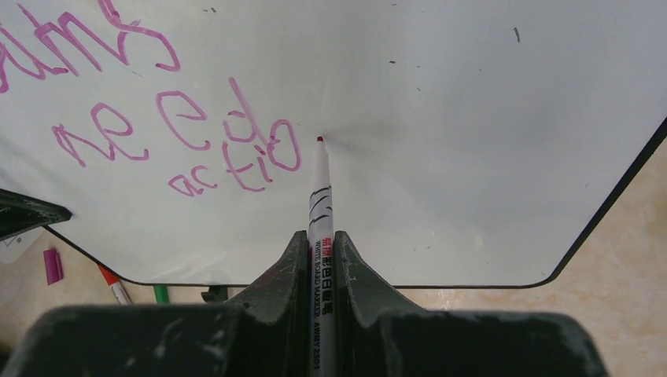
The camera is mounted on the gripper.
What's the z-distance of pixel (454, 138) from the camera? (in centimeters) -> 17 centimeters
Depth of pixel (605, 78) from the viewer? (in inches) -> 5 inches
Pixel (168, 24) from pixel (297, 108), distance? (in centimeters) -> 6 centimeters
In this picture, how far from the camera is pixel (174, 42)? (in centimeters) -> 14 centimeters
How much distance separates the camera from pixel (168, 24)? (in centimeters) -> 14 centimeters
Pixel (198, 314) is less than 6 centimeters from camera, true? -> Yes
